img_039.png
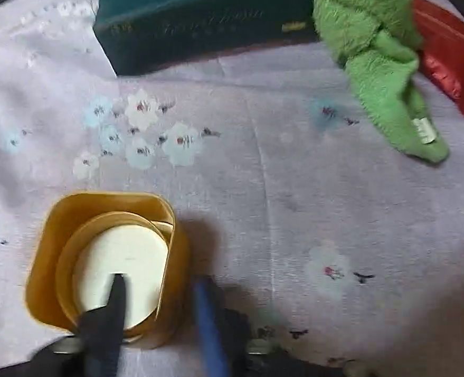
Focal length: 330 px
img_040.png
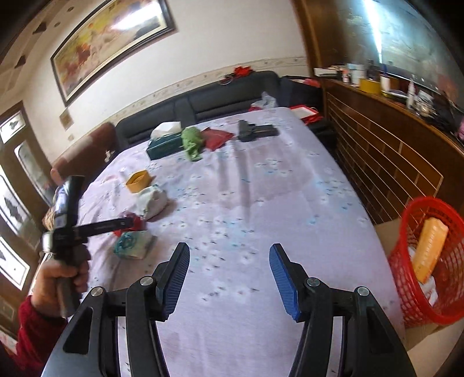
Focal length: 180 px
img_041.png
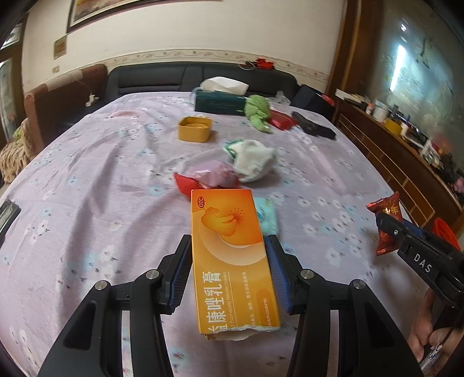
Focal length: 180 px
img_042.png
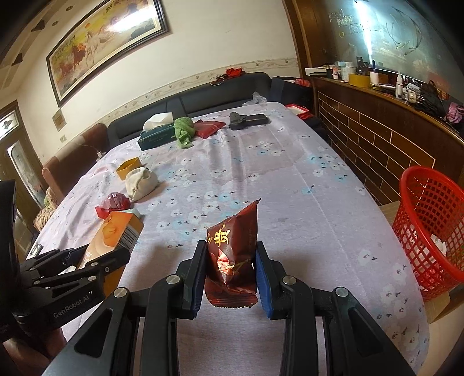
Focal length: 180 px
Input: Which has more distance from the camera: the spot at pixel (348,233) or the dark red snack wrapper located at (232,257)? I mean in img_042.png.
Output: the spot at pixel (348,233)
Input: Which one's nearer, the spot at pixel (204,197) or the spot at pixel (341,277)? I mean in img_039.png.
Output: the spot at pixel (341,277)
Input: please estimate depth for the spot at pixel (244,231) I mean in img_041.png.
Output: around 110 millimetres
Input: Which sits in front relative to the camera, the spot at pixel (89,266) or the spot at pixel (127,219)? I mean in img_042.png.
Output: the spot at pixel (89,266)
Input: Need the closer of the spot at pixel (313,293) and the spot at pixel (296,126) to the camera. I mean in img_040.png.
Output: the spot at pixel (313,293)
